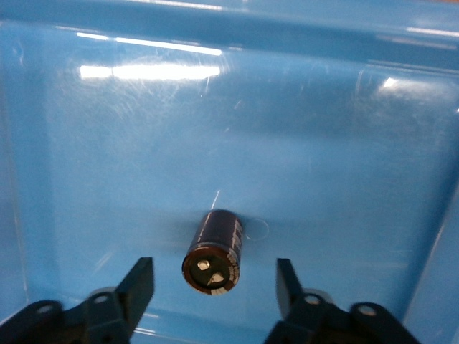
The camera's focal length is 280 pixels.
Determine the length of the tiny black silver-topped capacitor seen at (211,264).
5.2 cm
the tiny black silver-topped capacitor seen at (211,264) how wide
2.8 cm
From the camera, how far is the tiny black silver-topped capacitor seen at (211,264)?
14.4 cm
